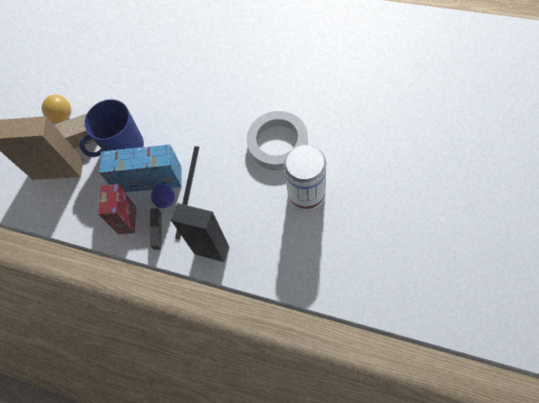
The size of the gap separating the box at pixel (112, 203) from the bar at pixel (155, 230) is 34 millimeters.
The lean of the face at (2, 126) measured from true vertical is 90 deg.
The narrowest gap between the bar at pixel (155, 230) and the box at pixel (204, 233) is 61 millimeters.
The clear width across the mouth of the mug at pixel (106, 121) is 80 millimeters.
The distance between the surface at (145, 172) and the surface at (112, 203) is 85 millimeters.
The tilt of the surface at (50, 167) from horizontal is 90 deg.
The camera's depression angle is 66 deg.
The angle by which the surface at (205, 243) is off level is 90 deg.
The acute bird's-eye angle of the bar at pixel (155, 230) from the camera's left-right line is 86 deg.
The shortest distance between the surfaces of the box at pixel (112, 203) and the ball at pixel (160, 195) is 35 millimeters.
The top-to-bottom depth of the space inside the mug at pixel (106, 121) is 92 millimeters.
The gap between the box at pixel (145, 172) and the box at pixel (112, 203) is 31 millimeters.
